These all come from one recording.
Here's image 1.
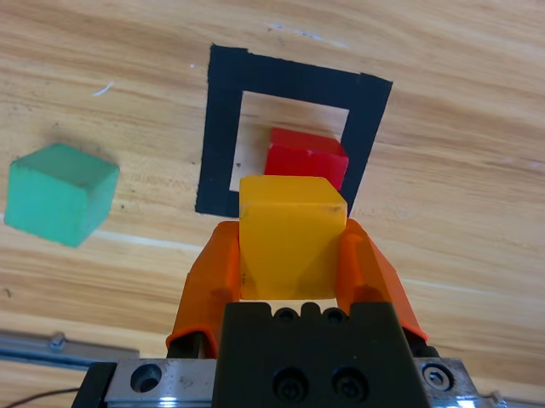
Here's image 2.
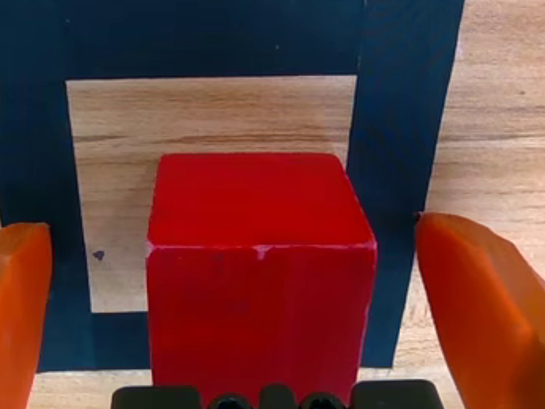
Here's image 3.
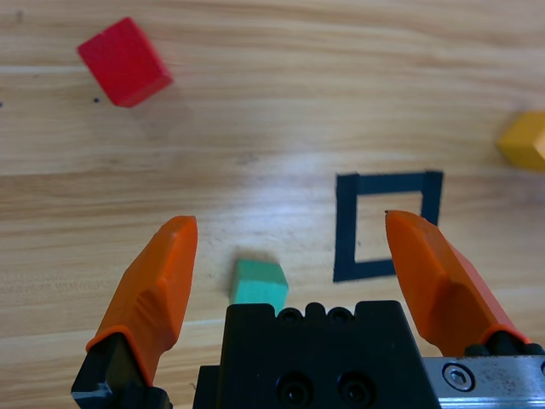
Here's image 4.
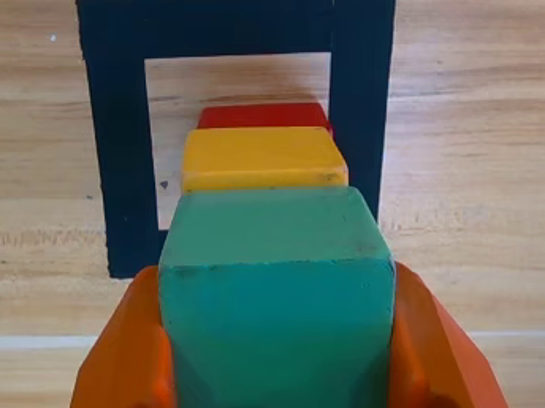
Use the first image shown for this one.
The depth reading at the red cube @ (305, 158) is 0.165 m.
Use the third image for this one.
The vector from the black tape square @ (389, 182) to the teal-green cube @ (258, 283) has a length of 0.146 m.
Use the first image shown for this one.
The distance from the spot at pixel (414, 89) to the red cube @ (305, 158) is 0.081 m.
